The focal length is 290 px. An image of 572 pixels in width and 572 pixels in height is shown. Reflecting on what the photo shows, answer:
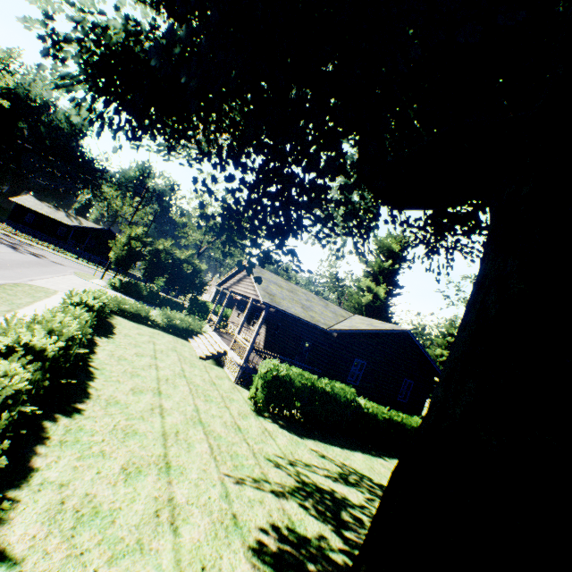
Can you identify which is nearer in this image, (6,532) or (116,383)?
(6,532)

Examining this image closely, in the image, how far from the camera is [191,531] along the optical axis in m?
5.07

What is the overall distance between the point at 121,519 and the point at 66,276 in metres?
26.4

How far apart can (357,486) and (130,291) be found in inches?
1150

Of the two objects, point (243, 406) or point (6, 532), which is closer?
point (6, 532)

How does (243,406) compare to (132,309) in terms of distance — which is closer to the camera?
(243,406)

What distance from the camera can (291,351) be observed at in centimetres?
2077

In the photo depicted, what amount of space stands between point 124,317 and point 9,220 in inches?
2010

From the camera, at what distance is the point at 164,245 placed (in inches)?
1252

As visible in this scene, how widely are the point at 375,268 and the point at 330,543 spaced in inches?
1219

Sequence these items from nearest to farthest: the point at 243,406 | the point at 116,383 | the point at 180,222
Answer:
the point at 116,383
the point at 243,406
the point at 180,222

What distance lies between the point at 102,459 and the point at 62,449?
777 millimetres

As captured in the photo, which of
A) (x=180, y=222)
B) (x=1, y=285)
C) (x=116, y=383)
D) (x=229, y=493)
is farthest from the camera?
(x=180, y=222)

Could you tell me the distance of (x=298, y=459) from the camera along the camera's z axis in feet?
31.1

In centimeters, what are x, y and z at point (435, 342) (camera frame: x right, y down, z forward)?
(2939, 1114, 5616)

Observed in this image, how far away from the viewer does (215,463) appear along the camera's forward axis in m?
7.36

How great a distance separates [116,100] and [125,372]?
9.01m

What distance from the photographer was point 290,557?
5.42m

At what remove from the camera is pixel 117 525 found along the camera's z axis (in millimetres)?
4590

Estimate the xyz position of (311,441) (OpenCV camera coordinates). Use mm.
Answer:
(1022, 6258, 11477)

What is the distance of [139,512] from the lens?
500 cm

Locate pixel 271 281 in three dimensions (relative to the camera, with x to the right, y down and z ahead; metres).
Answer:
(-0.97, -0.32, 18.72)

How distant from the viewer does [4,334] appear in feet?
24.1
